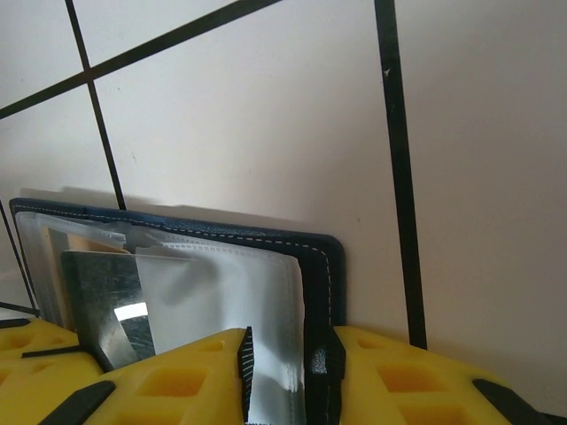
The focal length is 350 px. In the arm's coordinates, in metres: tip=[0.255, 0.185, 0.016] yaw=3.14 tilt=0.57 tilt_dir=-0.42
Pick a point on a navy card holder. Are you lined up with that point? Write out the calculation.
Navy card holder: at (266, 237)
Where the gripper would land: (291, 344)
Gap right in the picture: about -0.008 m
Gap up in the picture: about 0.028 m
Picture right, in the arm's axes = (cos(yaw), sin(yaw)) = (cos(3.14), sin(3.14)) = (-1.000, 0.002)
Picture up, in the arm's axes = (-sin(yaw), cos(yaw)) = (-0.002, -1.000)
Move = gap right * picture right + gap up * picture up = -0.008 * (-1.000, 0.002) + 0.028 * (-0.002, -1.000) = (0.008, -0.028) m
New position = tip + move = (0.255, 0.185) + (0.008, -0.028) = (0.263, 0.157) m
Distance to move = sqrt(0.008^2 + (-0.028)^2) = 0.029 m
Lined up (within 0.02 m)? 0.029 >= 0.02, so no
